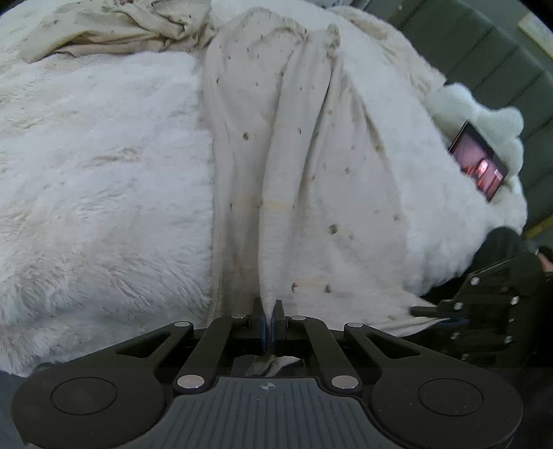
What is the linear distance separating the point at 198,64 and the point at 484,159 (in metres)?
0.807

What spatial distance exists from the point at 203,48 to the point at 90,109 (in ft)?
0.700

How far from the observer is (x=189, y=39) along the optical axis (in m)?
0.293

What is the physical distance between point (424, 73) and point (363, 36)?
30.9 cm

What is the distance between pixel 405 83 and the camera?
66.5 centimetres

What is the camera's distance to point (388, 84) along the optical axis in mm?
552

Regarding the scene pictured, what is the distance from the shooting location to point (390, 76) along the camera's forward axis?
0.614 m

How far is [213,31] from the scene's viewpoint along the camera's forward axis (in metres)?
0.302

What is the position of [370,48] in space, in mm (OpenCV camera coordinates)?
(386, -752, 720)

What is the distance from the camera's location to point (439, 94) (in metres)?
0.600

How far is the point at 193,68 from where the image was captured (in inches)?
10.71

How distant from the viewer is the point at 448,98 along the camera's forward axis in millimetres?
581

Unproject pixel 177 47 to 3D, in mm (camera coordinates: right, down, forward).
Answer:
(-139, -300, 289)

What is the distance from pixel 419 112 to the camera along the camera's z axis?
1.831 ft

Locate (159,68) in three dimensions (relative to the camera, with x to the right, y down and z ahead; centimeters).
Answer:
(-14.1, -22.8, 25.5)
